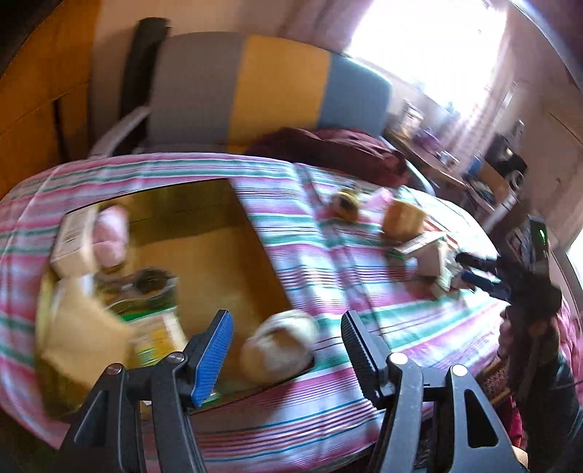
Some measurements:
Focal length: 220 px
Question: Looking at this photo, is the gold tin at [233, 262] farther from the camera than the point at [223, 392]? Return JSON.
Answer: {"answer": true}

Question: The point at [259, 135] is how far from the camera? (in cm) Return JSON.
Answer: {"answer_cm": 85.6}

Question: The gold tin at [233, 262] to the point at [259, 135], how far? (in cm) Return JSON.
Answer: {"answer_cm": 77.7}

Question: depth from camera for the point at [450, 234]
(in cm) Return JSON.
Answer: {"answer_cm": 53.1}

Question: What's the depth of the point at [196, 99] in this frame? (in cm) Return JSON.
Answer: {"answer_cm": 68.4}

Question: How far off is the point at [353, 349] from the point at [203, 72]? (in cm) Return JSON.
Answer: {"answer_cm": 98.3}

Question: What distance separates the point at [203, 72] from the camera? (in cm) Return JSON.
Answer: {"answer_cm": 61.8}

